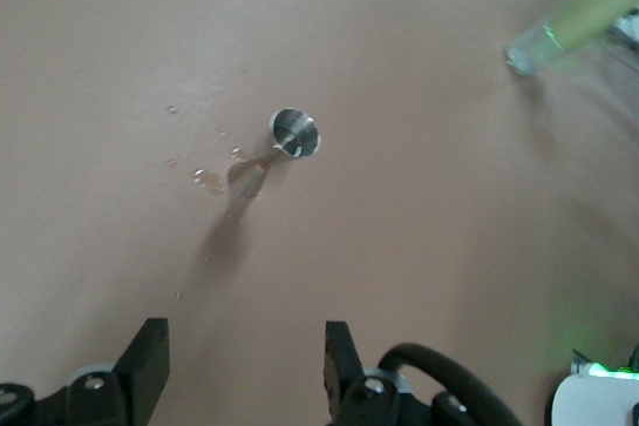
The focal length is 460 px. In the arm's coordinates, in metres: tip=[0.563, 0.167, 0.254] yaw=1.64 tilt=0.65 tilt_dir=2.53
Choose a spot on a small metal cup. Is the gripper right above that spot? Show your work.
Small metal cup: at (294, 130)
Going straight down, the gripper lands at: (132, 370)
Gap right in the picture ≈ 0.102 m
Gap up in the picture ≈ 0.192 m
Picture right, in the arm's axes = (cos(yaw), sin(yaw)) = (cos(1.64), sin(1.64)) = (-0.069, 0.998)
Picture up, in the arm's axes = (-sin(yaw), cos(yaw)) = (-0.998, -0.069)
Move = gap right × picture right + gap up × picture up = 0.102 × (-0.069, 0.998) + 0.192 × (-0.998, -0.069) = (-0.199, 0.089) m
Target = tip + move = (0.563, 0.167) + (-0.199, 0.089) = (0.364, 0.256) m
Distance to move = √((-0.199)² + 0.089²) = 0.218 m
Lined up (within 0.02 m)? 0.218 ≥ 0.02, so no
